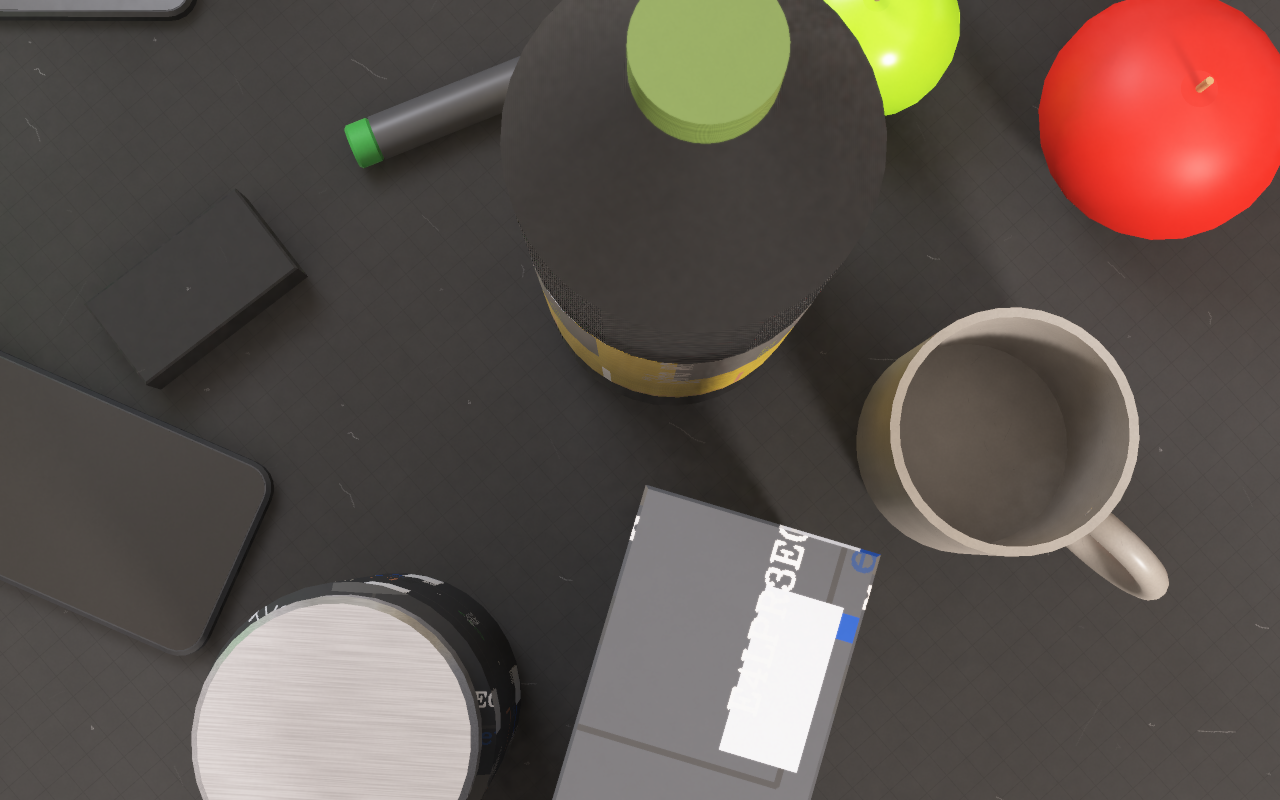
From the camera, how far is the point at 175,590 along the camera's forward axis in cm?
61.8

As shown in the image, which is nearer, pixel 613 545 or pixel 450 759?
pixel 450 759

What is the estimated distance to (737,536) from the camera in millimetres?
418

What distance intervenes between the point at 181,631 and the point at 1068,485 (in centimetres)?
31.2

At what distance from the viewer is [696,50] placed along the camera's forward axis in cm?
32.5

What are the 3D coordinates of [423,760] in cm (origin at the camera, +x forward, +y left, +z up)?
(48.5, 5.9, -9.9)

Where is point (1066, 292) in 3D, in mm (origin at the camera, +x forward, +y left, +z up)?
(635, -153, 39)

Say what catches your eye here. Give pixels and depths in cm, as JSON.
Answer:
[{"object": "mug", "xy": [1009, 445], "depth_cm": 62.7}, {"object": "jar", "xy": [359, 697], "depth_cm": 48.6}]

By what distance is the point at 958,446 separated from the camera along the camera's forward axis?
0.627m

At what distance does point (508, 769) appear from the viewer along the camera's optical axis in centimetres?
62.2

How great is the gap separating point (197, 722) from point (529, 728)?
0.531 feet

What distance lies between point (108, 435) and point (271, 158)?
0.114 meters

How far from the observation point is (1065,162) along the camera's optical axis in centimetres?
59.0

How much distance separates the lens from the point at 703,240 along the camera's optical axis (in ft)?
1.218

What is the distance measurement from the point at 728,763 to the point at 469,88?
29.7 centimetres

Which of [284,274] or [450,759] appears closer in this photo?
[450,759]

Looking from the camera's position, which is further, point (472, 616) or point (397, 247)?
point (397, 247)

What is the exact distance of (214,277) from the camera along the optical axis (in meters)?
0.613
